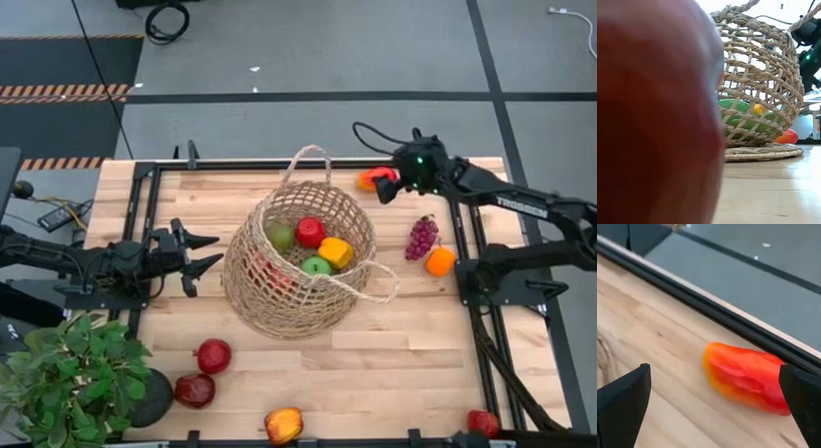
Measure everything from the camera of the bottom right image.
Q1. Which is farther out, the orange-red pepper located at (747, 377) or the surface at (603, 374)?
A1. the surface at (603, 374)

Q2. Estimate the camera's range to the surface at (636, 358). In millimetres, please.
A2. ~292 mm

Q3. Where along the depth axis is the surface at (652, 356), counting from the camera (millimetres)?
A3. ~294 mm

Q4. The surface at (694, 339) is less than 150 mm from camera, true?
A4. no

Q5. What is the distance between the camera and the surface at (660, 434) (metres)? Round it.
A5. ~0.24 m

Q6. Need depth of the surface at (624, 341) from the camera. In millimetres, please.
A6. ~310 mm

